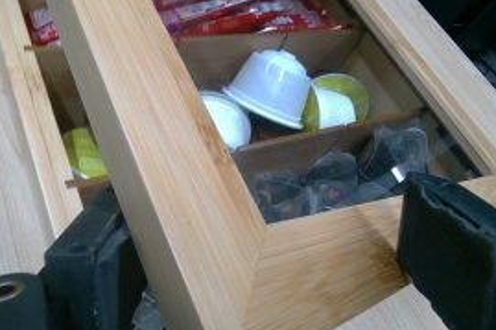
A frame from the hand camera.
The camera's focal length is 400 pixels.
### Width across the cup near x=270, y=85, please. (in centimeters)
Best guess: 4.1 centimeters.

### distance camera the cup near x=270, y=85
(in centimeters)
Roughly 21.8 centimeters.

